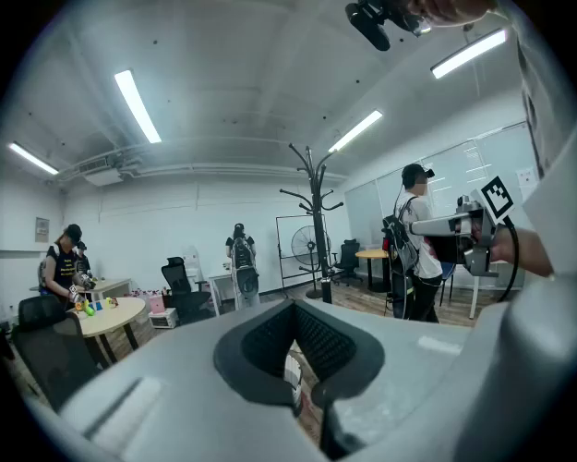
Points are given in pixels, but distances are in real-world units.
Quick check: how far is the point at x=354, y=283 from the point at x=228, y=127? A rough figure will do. 433 cm
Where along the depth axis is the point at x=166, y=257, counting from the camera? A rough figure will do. 219 cm
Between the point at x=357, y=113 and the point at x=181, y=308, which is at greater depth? the point at x=357, y=113
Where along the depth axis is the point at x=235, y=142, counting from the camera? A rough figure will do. 260 cm
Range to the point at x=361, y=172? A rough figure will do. 307 cm
